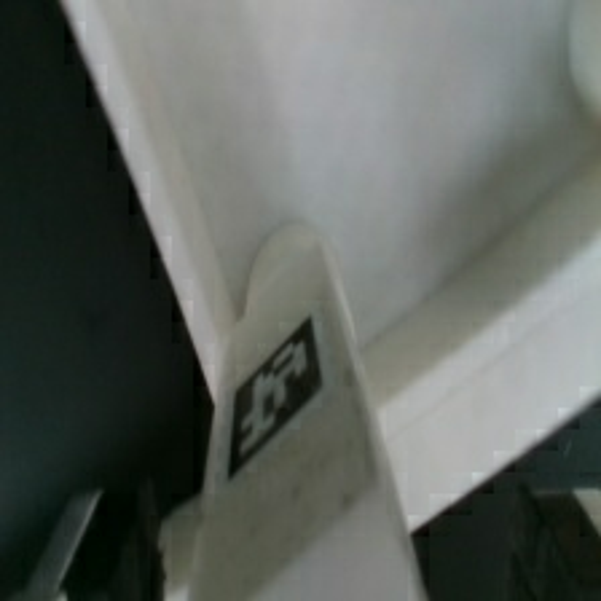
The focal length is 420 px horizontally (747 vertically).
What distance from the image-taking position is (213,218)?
13.7 cm

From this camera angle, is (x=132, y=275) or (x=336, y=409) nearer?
(x=336, y=409)

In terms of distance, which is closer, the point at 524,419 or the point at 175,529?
the point at 524,419

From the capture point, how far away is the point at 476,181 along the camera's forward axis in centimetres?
14.1

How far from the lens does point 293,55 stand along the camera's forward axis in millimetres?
130

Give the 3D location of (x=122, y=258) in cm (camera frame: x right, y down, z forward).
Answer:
(-6.0, -0.7, 14.0)

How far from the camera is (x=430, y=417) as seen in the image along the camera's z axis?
12.6 centimetres

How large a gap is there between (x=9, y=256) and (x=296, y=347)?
105 millimetres

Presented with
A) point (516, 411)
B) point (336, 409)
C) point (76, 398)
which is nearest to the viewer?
point (336, 409)

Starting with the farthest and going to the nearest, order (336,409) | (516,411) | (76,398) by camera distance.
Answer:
(76,398) → (516,411) → (336,409)

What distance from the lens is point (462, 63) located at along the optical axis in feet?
0.440

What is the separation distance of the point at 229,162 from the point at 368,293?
0.053 meters

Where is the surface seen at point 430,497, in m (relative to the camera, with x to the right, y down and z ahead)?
(0.039, 0.035, 0.131)

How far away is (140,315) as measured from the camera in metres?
0.144

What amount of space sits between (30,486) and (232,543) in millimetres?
125

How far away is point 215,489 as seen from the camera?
0.079 metres

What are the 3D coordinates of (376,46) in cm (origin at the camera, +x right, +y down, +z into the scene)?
(2.2, -4.3, 13.1)

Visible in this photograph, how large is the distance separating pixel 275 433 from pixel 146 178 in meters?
0.060

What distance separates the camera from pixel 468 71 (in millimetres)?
135

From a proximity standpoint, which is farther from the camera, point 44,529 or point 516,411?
point 44,529

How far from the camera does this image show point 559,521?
7.3 cm

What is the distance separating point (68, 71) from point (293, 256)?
0.075m

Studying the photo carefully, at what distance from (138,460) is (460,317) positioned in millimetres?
115
